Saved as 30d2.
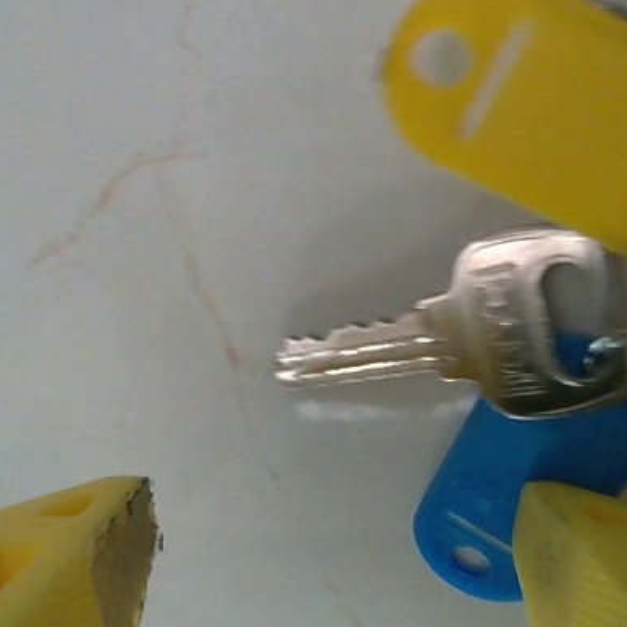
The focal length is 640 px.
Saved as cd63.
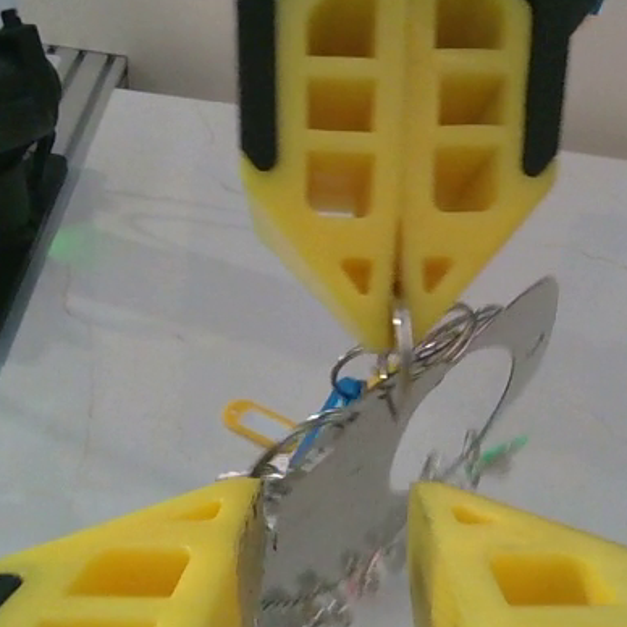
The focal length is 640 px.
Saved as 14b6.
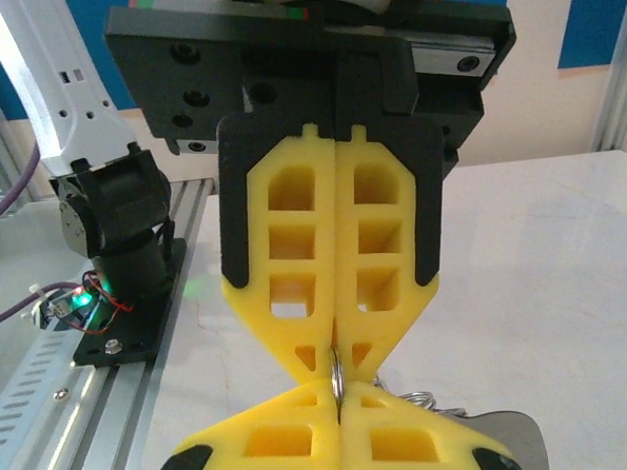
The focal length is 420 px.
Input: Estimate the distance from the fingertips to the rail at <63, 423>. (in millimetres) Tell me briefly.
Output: Looks like 305 mm.
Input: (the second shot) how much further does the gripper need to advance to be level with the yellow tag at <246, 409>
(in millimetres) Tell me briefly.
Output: 228 mm more.
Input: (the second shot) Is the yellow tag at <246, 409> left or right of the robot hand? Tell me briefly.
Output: left
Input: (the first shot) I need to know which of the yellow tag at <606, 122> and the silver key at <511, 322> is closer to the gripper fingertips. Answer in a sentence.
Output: The silver key sits closer.
